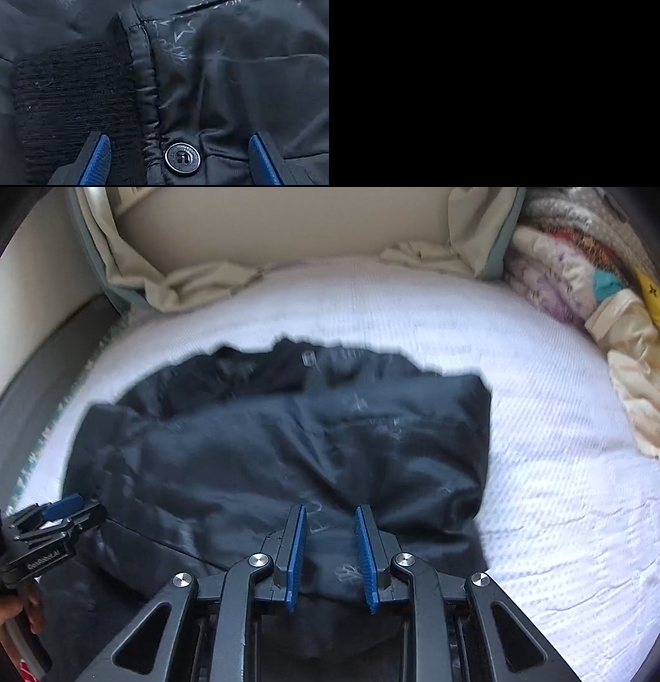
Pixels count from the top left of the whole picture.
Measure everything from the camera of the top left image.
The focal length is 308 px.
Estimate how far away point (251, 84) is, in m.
0.116
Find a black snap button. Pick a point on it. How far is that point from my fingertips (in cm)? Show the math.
Where the fingertips would meet: pixel (175, 141), depth: about 13.1 cm
Black snap button: pixel (183, 156), depth: about 10.4 cm
Forward = object depth - fingertip depth = 10.4 - 13.1 = -2.7 cm
Right of the fingertips: about 0.3 cm
Down from the fingertips: about -0.1 cm
Distance = sqrt(forward^2 + right^2 + down^2) = sqrt((-2.7)^2 + 0.3^2 + (-0.1)^2) = 2.7 cm
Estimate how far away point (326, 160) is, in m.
0.103
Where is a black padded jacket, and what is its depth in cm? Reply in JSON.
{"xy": [284, 33], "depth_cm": 12.5}
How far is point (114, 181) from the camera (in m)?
0.104
